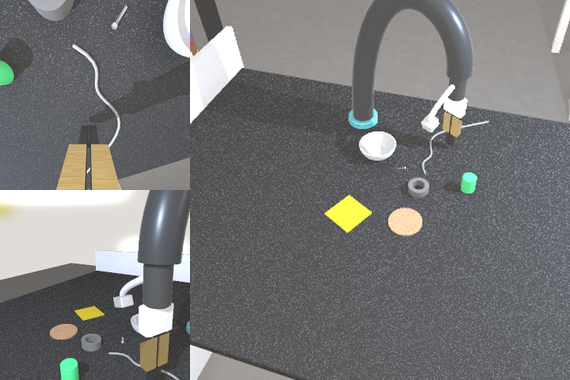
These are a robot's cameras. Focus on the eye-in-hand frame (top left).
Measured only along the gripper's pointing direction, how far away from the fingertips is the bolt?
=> 0.7 cm
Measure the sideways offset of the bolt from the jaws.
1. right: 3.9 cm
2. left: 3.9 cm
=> 1.
